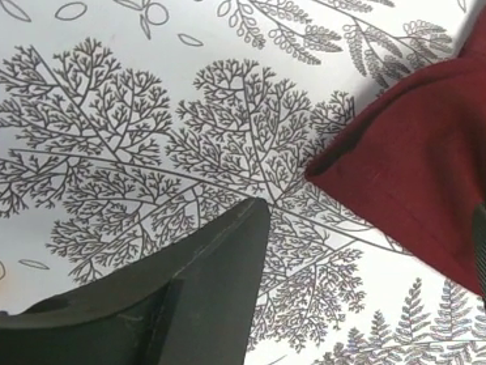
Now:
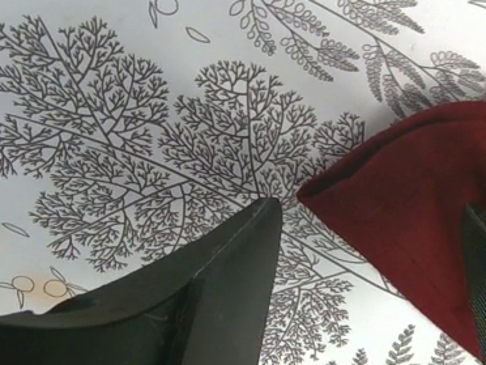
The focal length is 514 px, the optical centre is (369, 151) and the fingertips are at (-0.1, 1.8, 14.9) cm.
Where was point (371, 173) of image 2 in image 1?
[366, 144]
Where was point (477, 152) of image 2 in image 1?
[456, 107]
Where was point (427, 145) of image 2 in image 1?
[412, 109]
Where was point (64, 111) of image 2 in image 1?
[69, 136]
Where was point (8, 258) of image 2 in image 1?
[29, 294]
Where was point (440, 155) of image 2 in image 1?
[425, 115]
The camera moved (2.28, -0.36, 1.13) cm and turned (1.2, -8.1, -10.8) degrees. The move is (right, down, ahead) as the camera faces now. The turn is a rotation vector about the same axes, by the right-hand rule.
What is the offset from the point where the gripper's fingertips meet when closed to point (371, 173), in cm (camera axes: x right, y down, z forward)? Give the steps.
In image 1: (366, 144)
Lens distortion: small
With the camera's turn undone = (366, 144) rotated by (-1.2, 8.1, 10.8) degrees = (439, 161)
Shift in x = 439 - 371 = 68 px
Pixels from centre = 439 - 369 = 70 px
Depth = (focal length * move right - pixels from centre * move ahead) / shift = (514 * 2.28 - 70 * 1.13) / 68 = (1171.92 - 79.1) / 68 = 1092.82 / 68 = 16.1 cm
Right of the camera = (x - centre x) * depth / focal length = (371 - 369) * 16.1 / 514 = 0.1 cm
Down from the camera = (y - centre y) * depth / focal length = (173 - 151) * 16.1 / 514 = 0.7 cm
From the fingertips = (right, down, depth) - fingertips = (0.1, 0.7, 16.1) - (-0.1, 1.8, 14.9) = (0.2, -1.1, 1.2) cm
Between the fingers? no
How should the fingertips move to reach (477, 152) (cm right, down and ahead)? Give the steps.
In image 1: (456, 107)
Lens distortion: small
With the camera's turn undone = (456, 107) rotated by (-1.2, 8.1, 10.8) degrees = (539, 141)
Shift in x = 539 - 477 = 62 px
Pixels from centre = 539 - 369 = 170 px
Depth = (focal length * move right - pixels from centre * move ahead) / shift = (514 * 2.28 - 170 * 1.13) / 62 = (1171.92 - 192.1) / 62 = 979.82 / 62 = 15.8 cm
Right of the camera = (x - centre x) * depth / focal length = (477 - 369) * 15.8 / 514 = 3.3 cm
Down from the camera = (y - centre y) * depth / focal length = (152 - 151) * 15.8 / 514 = 0.0 cm
From the fingertips = (right, down, depth) - fingertips = (3.3, 0.0, 15.8) - (-0.1, 1.8, 14.9) = (3.4, -1.8, 0.9) cm
Between the fingers? no
